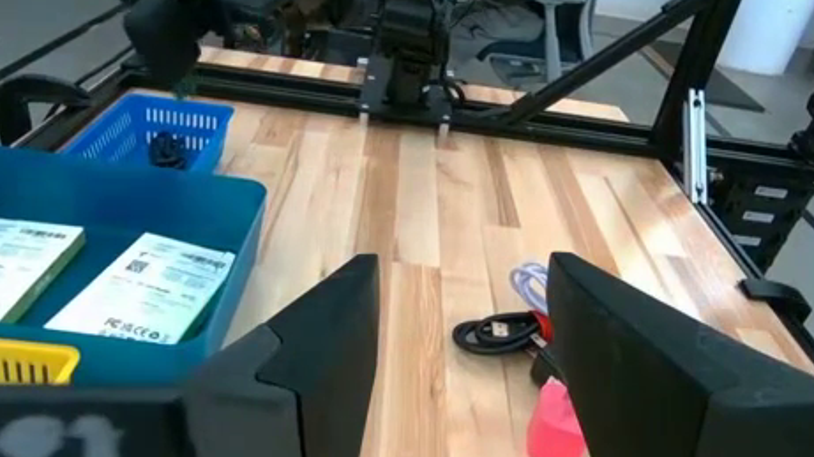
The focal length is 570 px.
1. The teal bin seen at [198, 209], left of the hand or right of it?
Should be left.
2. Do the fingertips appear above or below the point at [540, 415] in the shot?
The fingertips appear above the point at [540, 415] in the shot.
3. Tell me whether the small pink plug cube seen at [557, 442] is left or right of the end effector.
right
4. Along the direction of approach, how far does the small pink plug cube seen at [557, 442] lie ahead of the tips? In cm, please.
The small pink plug cube seen at [557, 442] is 18.1 centimeters ahead.
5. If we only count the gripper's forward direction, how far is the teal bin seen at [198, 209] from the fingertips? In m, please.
About 0.347 meters.
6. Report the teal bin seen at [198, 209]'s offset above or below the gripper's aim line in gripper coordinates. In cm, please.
The up/down offset of the teal bin seen at [198, 209] from the tool axis, in the gripper's frame, is 13.2 centimeters down.
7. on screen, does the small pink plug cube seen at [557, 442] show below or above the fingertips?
In the photo, the small pink plug cube seen at [557, 442] is below the fingertips.
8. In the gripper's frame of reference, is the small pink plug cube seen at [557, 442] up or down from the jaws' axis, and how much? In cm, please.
The gripper's vertical error to the small pink plug cube seen at [557, 442], expressed in its own frame, is 21.8 centimeters down.
